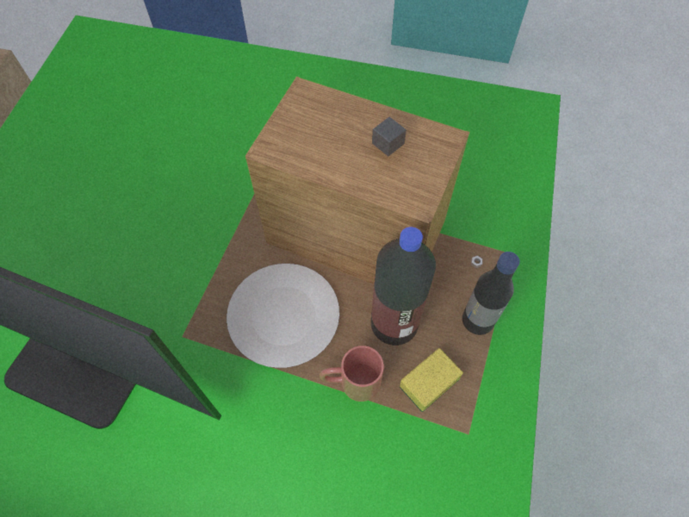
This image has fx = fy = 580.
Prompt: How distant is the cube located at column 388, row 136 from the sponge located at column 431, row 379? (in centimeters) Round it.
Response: My estimate is 41 centimeters.

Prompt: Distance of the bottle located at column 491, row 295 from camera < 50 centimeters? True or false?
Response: False.

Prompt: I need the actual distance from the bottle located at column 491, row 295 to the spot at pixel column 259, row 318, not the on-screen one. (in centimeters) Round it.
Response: Close to 42 centimeters.

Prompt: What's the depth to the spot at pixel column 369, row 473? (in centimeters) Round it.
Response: Close to 94 centimeters.

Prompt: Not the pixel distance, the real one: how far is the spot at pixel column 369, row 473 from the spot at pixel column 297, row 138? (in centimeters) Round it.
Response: ~55 centimeters

